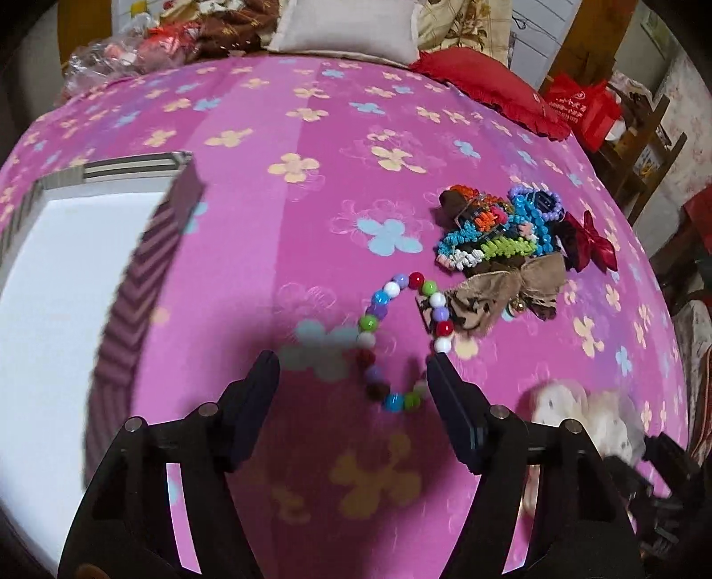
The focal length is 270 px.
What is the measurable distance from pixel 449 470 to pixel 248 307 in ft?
0.463

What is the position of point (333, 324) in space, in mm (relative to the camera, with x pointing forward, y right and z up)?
(146, -10, -18)

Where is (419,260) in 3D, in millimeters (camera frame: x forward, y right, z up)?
(178, 45, 21)

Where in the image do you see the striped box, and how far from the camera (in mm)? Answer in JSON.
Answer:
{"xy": [147, 275], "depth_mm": 120}

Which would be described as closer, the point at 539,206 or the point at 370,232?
the point at 370,232

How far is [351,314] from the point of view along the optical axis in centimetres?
15.1

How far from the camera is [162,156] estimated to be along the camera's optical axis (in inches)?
5.52

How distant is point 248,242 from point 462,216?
0.141m

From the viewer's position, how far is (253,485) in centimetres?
9.9

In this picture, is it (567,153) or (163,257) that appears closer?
(163,257)

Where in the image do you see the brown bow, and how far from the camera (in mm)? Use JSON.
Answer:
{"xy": [503, 294], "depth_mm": 148}

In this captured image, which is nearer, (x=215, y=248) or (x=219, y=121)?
(x=215, y=248)

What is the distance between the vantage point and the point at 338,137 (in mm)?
236

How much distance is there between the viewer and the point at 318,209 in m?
0.184

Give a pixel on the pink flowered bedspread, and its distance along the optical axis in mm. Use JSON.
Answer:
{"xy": [311, 214], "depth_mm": 180}

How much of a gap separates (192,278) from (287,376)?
8.1 cm

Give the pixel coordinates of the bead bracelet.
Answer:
(400, 339)

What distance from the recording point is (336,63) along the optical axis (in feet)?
1.267

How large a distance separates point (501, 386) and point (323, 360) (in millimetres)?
110

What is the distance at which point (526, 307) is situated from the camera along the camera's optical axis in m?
0.171

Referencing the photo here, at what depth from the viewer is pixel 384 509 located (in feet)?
0.337
